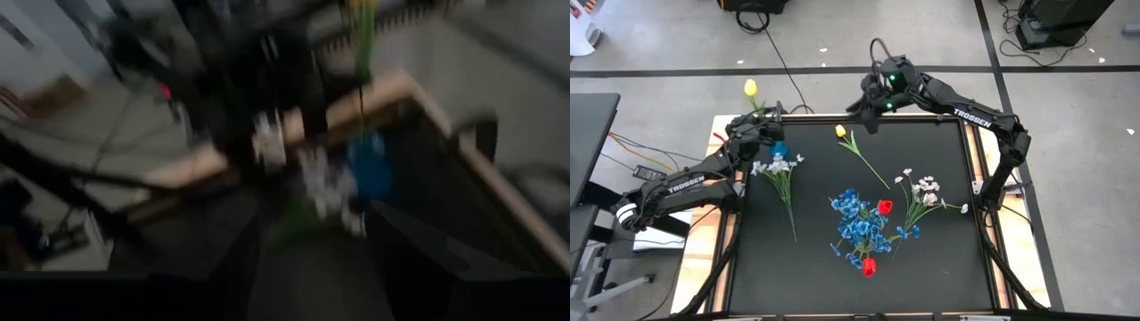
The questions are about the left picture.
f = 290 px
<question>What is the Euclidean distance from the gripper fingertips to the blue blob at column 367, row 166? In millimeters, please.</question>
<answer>~364 mm</answer>
